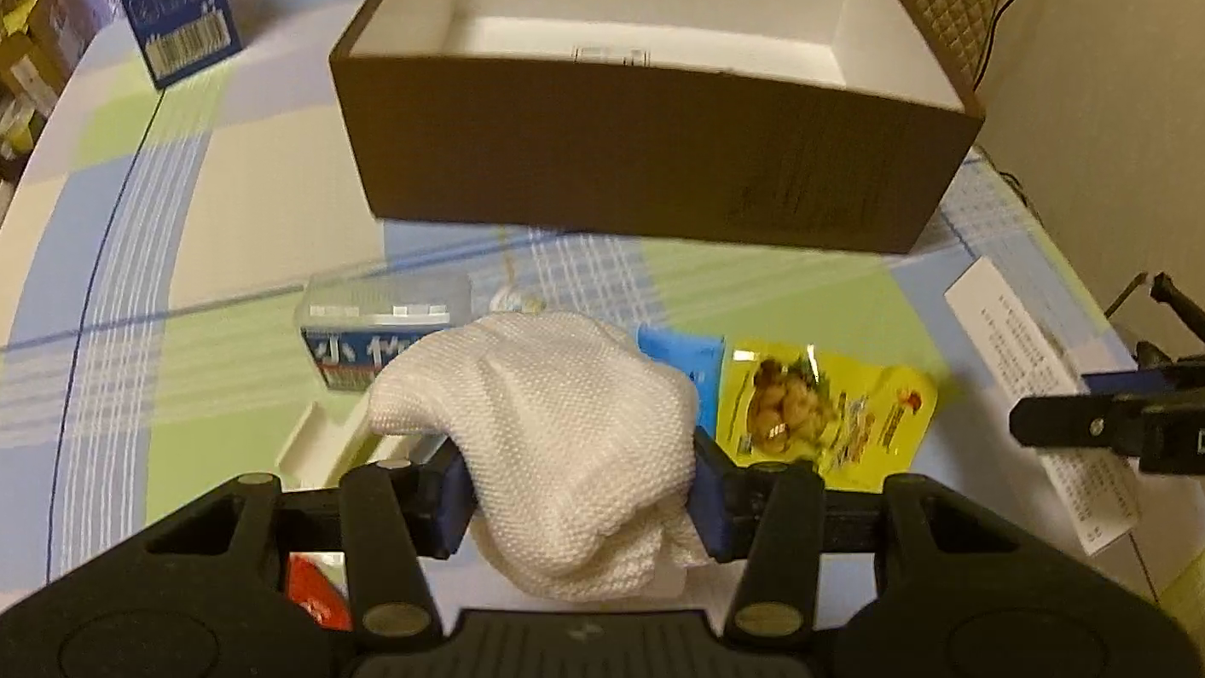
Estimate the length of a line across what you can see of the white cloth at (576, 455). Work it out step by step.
True size ≈ 7.7 cm
Opposite edges: (457, 327), (683, 569)
Size in pixels = √((683 - 457)² + (569 - 327)²) = 331 px
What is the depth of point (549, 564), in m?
0.119
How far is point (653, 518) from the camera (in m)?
0.129
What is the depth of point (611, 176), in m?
0.339
